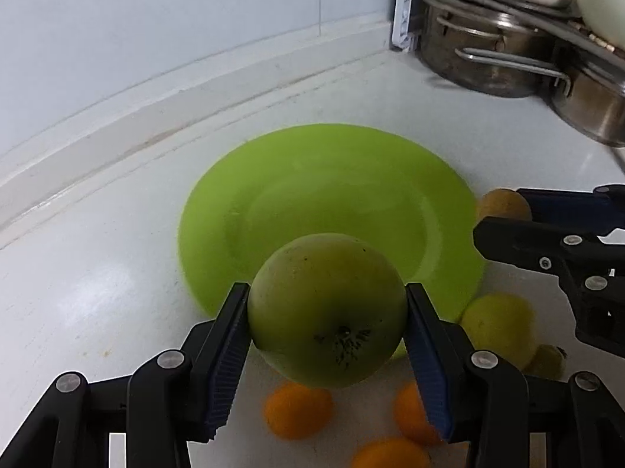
**Question:** Was the camera aimed too far right to have the pot rack @ column 559, row 27 centred?
**Answer:** no

**Question:** Suppose I mirror this picture across its vertical axis. Would the pot rack @ column 559, row 27 then appear on the right or left?
**Answer:** left

